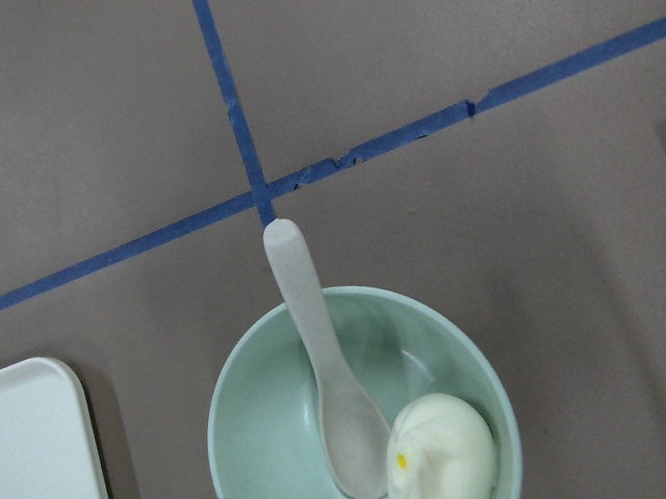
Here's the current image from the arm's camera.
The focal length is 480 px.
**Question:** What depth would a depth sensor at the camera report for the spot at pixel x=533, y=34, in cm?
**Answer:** ~24.6 centimeters

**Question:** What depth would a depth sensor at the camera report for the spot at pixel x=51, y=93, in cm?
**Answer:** ~33.7 centimeters

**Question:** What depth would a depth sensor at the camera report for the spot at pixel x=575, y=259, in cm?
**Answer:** ~23.4 centimeters

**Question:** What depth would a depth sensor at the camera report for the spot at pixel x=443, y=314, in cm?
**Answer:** ~25.1 centimeters

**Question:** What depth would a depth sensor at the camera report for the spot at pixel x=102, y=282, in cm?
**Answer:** ~31.5 centimeters

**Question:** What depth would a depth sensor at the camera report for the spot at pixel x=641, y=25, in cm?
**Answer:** ~23.2 centimeters

